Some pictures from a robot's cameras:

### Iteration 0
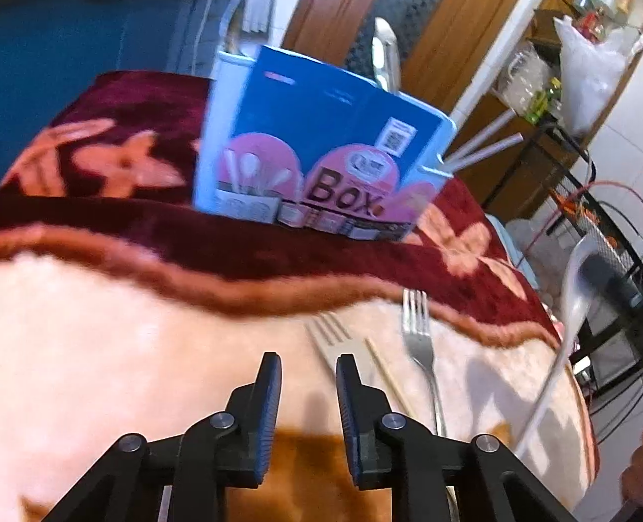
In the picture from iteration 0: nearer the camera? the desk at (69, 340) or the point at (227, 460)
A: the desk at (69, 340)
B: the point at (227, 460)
B

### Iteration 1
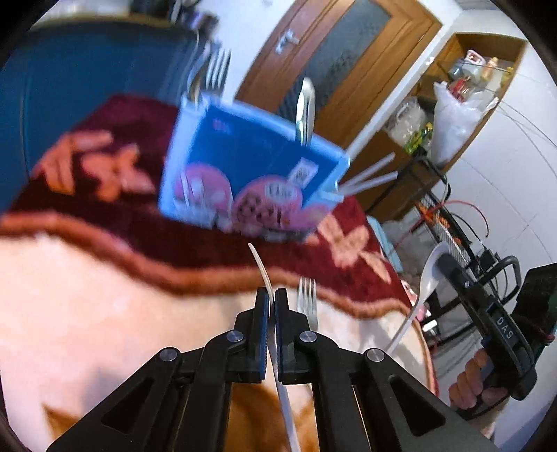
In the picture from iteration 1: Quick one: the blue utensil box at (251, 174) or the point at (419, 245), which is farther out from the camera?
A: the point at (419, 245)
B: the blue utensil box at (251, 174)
A
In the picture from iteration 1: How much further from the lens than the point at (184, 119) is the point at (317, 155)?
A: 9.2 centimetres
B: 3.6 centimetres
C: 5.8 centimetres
B
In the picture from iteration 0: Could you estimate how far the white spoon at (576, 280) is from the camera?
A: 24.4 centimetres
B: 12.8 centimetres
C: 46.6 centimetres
B
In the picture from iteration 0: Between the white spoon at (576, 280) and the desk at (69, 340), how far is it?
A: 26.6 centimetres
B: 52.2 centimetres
A
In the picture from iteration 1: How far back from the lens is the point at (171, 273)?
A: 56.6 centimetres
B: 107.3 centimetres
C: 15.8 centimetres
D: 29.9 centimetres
C
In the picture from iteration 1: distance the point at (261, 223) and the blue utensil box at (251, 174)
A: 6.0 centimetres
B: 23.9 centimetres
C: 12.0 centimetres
A
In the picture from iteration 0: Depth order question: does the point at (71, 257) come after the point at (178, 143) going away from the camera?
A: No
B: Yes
A
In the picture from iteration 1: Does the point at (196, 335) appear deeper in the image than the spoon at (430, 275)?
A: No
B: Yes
A
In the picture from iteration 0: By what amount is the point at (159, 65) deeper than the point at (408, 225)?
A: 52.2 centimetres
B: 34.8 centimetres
A
